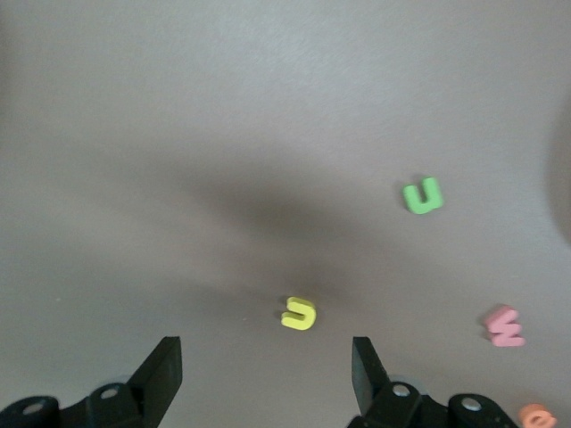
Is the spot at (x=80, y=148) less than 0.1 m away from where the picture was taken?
No
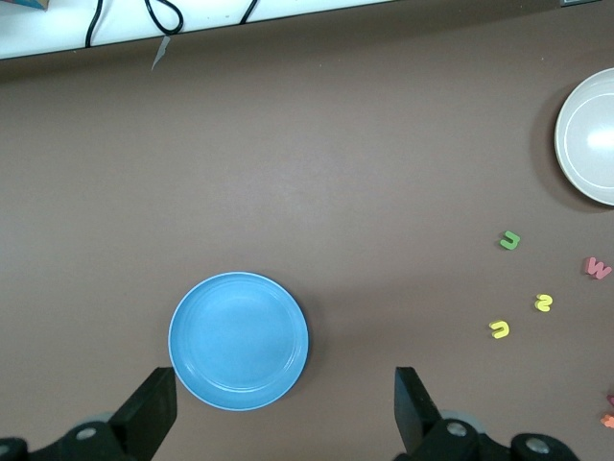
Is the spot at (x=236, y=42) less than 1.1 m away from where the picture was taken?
Yes
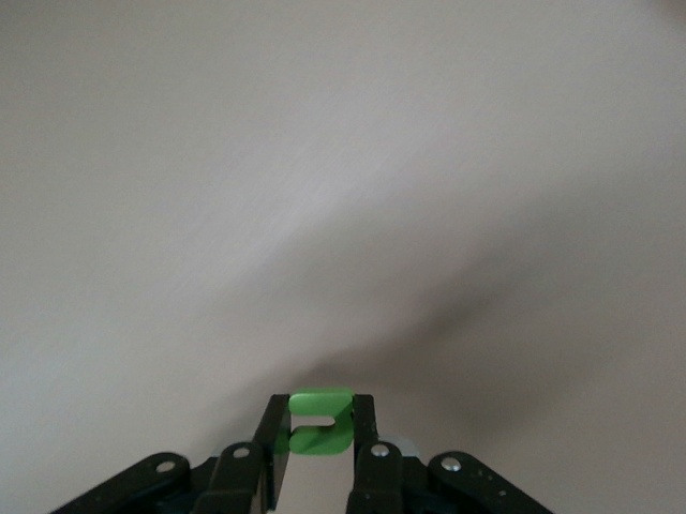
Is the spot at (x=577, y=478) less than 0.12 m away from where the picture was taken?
No
